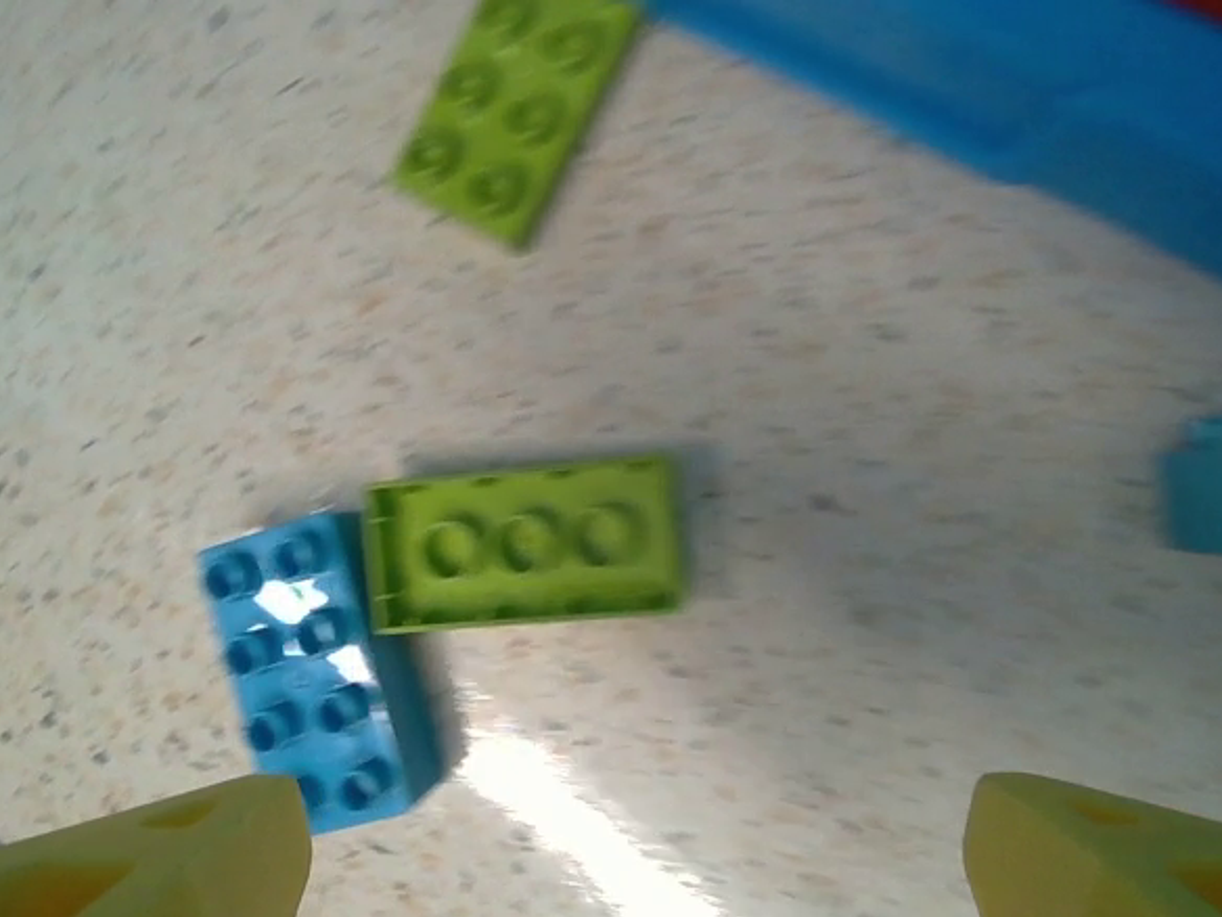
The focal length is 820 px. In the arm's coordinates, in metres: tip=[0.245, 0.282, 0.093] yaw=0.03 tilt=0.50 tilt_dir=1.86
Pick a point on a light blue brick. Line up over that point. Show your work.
Light blue brick: pixel (317, 668)
Spot straight below the gripper: (688, 681)
Gap right in the image ~ -0.074 m
Gap up in the image ~ 0.005 m
Image right, in the arm's axes = (cos(yaw), sin(yaw)) = (cos(0.03), sin(0.03)) = (1.000, 0.030)
Image up, in the arm's axes = (-sin(yaw), cos(yaw)) = (-0.030, 1.000)
Move = gap right * image right + gap up * image up = -0.074 * (1.000, 0.030) + 0.005 * (-0.030, 1.000) = (-0.074, 0.003) m
Goal = tip + move = (0.245, 0.282) + (-0.074, 0.003) = (0.171, 0.285) m
Length of the move = sqrt((-0.074)**2 + 0.003**2) = 0.074 m
Lined up before moving (within 0.02 m)? 0.074 >= 0.02, so no
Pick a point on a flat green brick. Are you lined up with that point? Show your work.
Flat green brick: pixel (515, 105)
Spot straight below the gripper: (688, 681)
Gap right in the image ~ -0.031 m
Gap up in the image ~ 0.119 m
Image right, in the arm's axes = (cos(yaw), sin(yaw)) = (cos(0.03), sin(0.03)) = (1.000, 0.030)
Image up, in the arm's axes = (-sin(yaw), cos(yaw)) = (-0.030, 1.000)
Move = gap right * image right + gap up * image up = -0.031 * (1.000, 0.030) + 0.119 * (-0.030, 1.000) = (-0.035, 0.118) m
Goal = tip + move = (0.245, 0.282) + (-0.035, 0.118) = (0.210, 0.400) m
Length of the move = sqrt((-0.035)**2 + 0.118**2) = 0.123 m
Lined up (within 0.02 m)? 0.123 >= 0.02, so no
